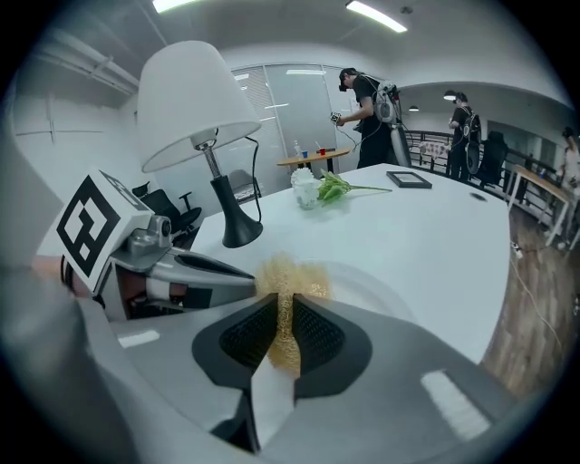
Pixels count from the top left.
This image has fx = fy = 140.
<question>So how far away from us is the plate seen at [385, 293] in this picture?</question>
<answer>about 125 millimetres</answer>
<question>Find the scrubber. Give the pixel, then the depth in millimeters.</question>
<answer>[285, 284], 109 millimetres</answer>
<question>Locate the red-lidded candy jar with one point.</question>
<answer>I don't see any red-lidded candy jar in this image.</answer>
